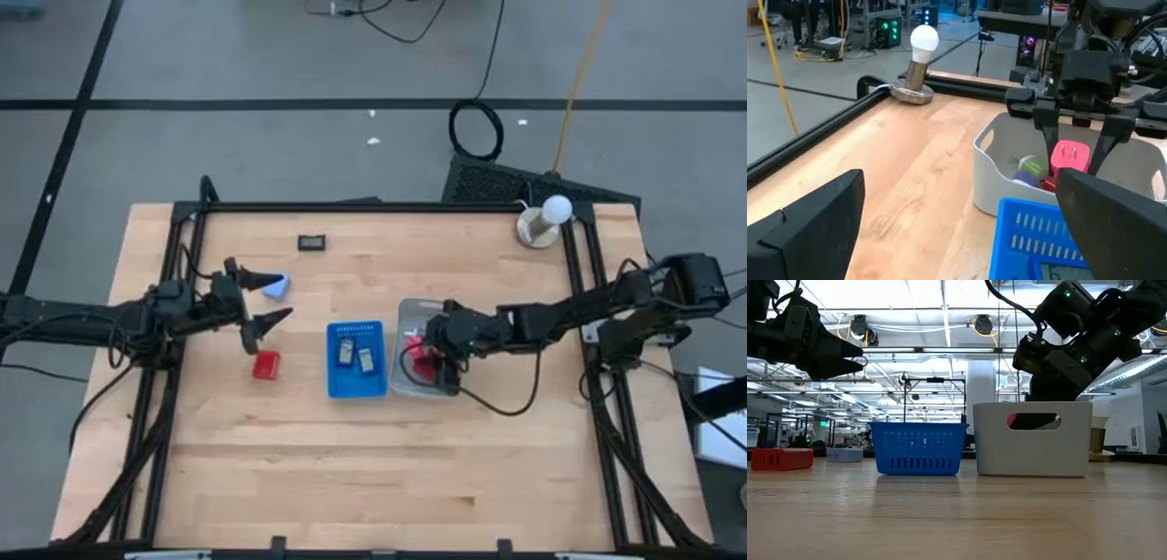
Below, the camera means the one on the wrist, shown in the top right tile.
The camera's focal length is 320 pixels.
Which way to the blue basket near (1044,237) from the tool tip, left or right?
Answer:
Right
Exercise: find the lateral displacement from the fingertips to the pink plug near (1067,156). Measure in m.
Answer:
0.14 m right
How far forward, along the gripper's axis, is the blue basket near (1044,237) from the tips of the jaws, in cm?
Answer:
15 cm
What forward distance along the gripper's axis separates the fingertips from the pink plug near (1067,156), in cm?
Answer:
21 cm
